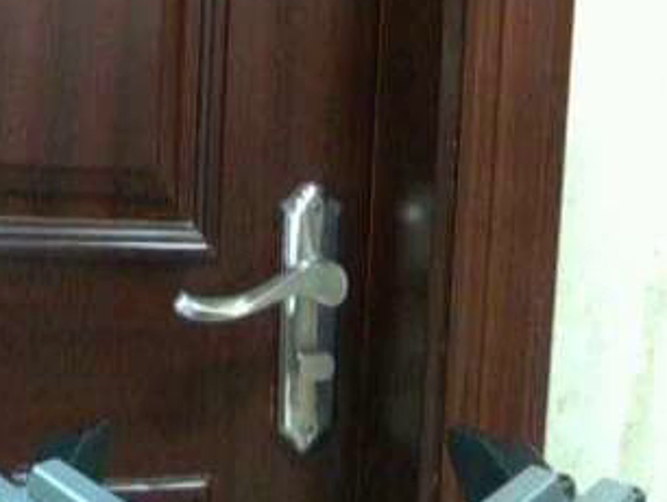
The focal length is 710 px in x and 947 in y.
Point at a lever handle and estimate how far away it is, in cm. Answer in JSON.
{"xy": [314, 280], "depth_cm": 45.8}
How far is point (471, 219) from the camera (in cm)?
41.4
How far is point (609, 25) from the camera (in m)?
0.44
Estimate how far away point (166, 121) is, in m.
0.47
